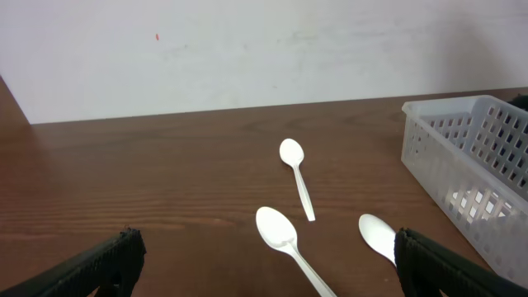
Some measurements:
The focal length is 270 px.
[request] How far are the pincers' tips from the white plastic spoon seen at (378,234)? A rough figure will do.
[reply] The fingertips are 24 cm from the white plastic spoon seen at (378,234).
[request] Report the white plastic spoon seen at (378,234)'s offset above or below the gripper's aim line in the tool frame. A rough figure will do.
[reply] For the arm to point straight at the white plastic spoon seen at (378,234), its up/down shift in the gripper's frame is 14 cm down.
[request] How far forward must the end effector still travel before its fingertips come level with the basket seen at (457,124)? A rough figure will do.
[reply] Around 29 cm forward.
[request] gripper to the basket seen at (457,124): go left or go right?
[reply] For the basket seen at (457,124), it's right.
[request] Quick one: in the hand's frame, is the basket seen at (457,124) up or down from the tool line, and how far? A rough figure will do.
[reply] The TCP, moving up or down in the gripper's own frame to center on the basket seen at (457,124), needs to go 6 cm down.
